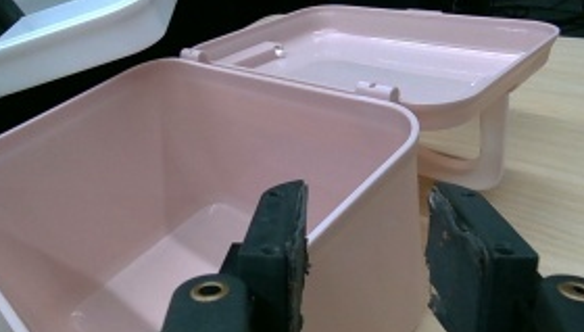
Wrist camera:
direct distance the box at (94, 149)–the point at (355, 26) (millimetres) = 227
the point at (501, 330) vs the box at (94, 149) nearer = point at (501, 330)
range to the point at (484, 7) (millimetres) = 1781
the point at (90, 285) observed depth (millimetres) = 322
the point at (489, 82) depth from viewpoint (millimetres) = 218
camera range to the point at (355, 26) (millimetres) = 389
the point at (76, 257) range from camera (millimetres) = 310
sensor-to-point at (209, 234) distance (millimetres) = 348
